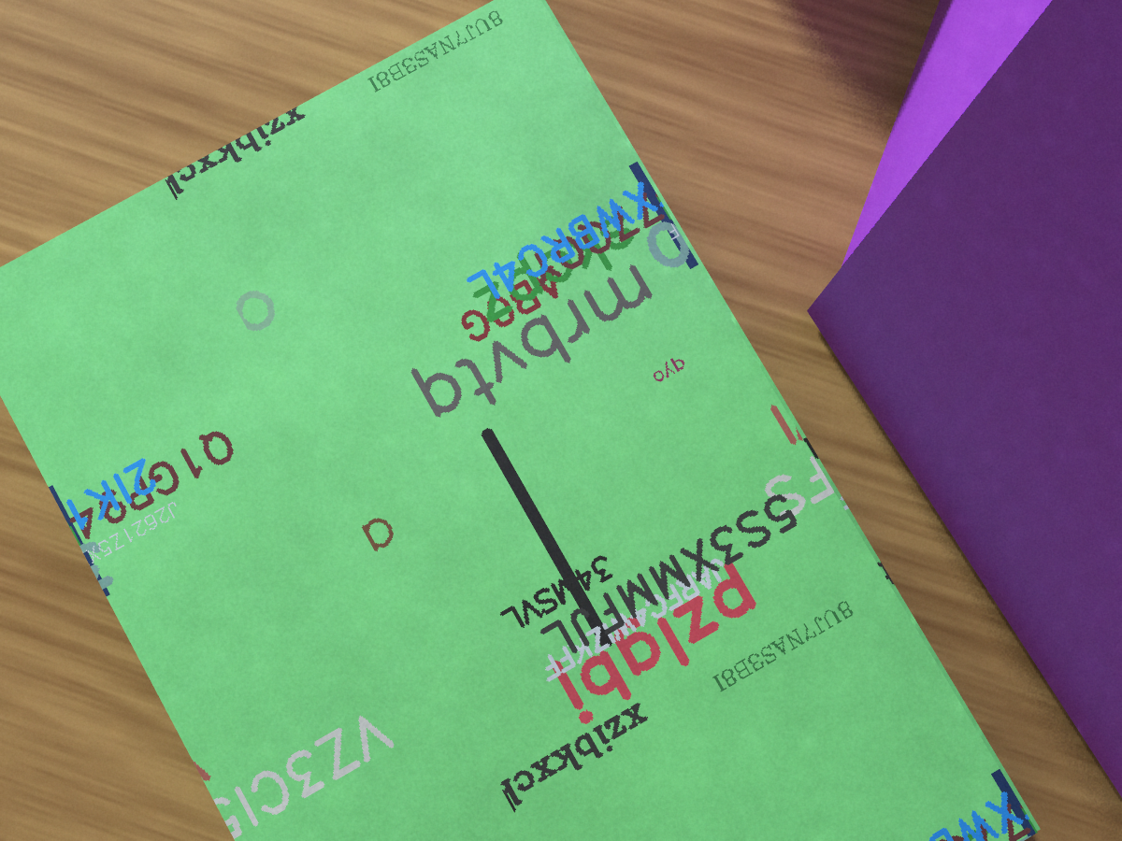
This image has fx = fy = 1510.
[request] Give me the range from the camera to the surface at x=458, y=611.
1. 168 mm
2. 55 mm
3. 96 mm
4. 294 mm
[reply] 4.
[request] how far away is the surface at x=197, y=752 from the camera in this shot
1. 290 mm
2. 170 mm
[reply] 1.
[request] Do you think the surface at x=903, y=258 or the surface at x=841, y=314 is closer to the camera?
1. the surface at x=841, y=314
2. the surface at x=903, y=258
[reply] 2.
[request] which is nearer, the surface at x=850, y=235 or the surface at x=878, y=261
1. the surface at x=850, y=235
2. the surface at x=878, y=261
[reply] 2.
[request] how far is the surface at x=458, y=611 from the surface at x=850, y=235 in real life
1. 113 mm
2. 192 mm
3. 324 mm
4. 549 mm
[reply] 1.
